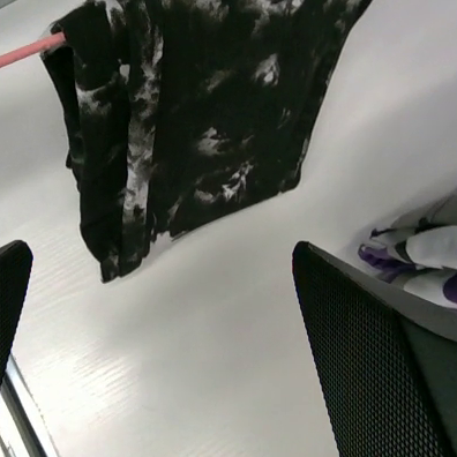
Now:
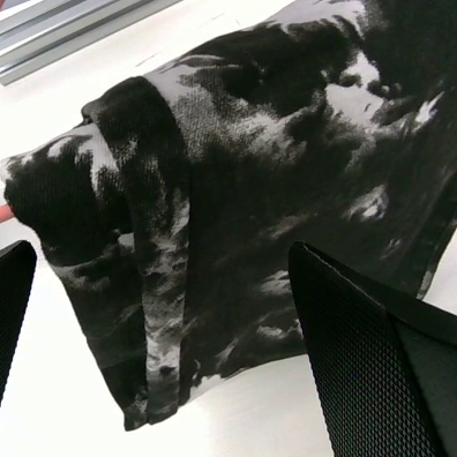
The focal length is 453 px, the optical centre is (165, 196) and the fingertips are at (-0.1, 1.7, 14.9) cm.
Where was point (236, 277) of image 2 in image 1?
[182, 129]
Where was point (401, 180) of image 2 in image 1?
[286, 53]
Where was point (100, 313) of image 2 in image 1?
[101, 140]
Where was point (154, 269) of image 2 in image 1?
[140, 95]
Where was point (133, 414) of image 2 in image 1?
[109, 266]
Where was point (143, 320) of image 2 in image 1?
[126, 151]
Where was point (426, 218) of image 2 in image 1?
[306, 95]
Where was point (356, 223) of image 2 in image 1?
[260, 86]
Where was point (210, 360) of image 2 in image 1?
[164, 215]
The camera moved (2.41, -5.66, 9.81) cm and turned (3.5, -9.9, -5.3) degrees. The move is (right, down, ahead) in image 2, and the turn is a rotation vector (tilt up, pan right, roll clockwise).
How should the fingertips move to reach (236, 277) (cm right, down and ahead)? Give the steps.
In image 1: (182, 129)
Lens distortion: small
Corrected for the turn = (182, 129) rotated by (-3.5, 9.9, 5.3) degrees = (266, 161)
Parallax in y = 161 - 277 = -116 px
Pixels from centre = 161 - 196 = -35 px
Depth = (focal length * move down - pixels from centre * move ahead) / parallax = (453 * (-5.66) - (-35) * 9.81) / (-116) = (-2563.98 - (-343.35)) / (-116) = -2220.63 / (-116) = 19.1 cm
Right of the camera = (x - centre x) * depth / focal length = (236 - 165) * 19.1 / 453 = 3.0 cm
Down from the camera = (y - centre y) * depth / focal length = (277 - 196) * 19.1 / 453 = 3.4 cm
Offset = (right, down, depth) - fingertips = (3.0, 3.4, 19.1) - (-0.1, 1.7, 14.9) = (3.1, 1.7, 4.2) cm
Would closing now pinch that exact spot? no
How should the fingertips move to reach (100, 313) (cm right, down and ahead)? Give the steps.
In image 1: (101, 140)
Lens distortion: small
Corrected for the turn = (101, 140) rotated by (-3.5, 9.9, 5.3) degrees = (184, 166)
Parallax in y = 166 - 313 = -147 px
Pixels from centre = 166 - 196 = -30 px
Depth = (focal length * move down - pixels from centre * move ahead) / parallax = (453 * (-5.66) - (-30) * 9.81) / (-147) = (-2563.98 - (-294.3)) / (-147) = -2269.68 / (-147) = 15.4 cm
Right of the camera = (x - centre x) * depth / focal length = (100 - 165) * 15.4 / 453 = -2.2 cm
Down from the camera = (y - centre y) * depth / focal length = (313 - 196) * 15.4 / 453 = 4.0 cm
Offset = (right, down, depth) - fingertips = (-2.2, 4.0, 15.4) - (-0.1, 1.7, 14.9) = (-2.1, 2.3, 0.5) cm
Would closing now pinch that exact spot? maybe
